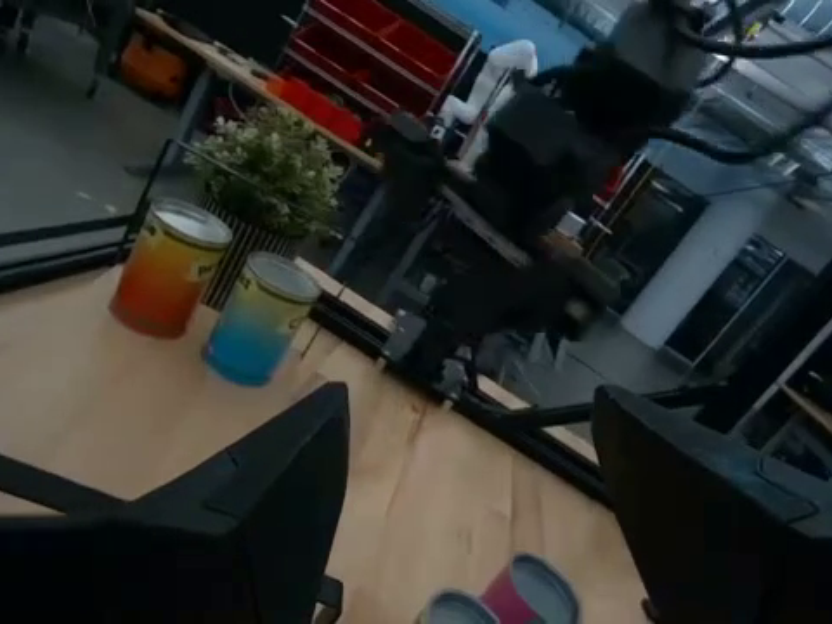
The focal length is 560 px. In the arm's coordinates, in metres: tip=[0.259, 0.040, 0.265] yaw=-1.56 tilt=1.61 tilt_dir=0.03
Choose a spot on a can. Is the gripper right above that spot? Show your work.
Can: pixel (186, 236)
Where the gripper would land: below the image
Error right in the image ≈ -0.161 m
Error up in the image ≈ 0.342 m
Image right, in the arm's axes = (cos(yaw), sin(yaw)) = (cos(-1.56), sin(-1.56)) = (0.011, -1.000)
Image up, in the arm's axes = (-sin(yaw), cos(yaw)) = (1.000, 0.011)
Move = error right * image right + error up * image up = -0.161 * (0.011, -1.000) + 0.342 * (1.000, 0.011) = (0.340, 0.165) m
Goal = tip + move = (0.259, 0.040) + (0.340, 0.165) = (0.599, 0.205) m
Distance to move = sqrt(0.340^2 + 0.165^2) = 0.378 m
Lined up (within 0.02 m)? 0.378 >= 0.02, so no
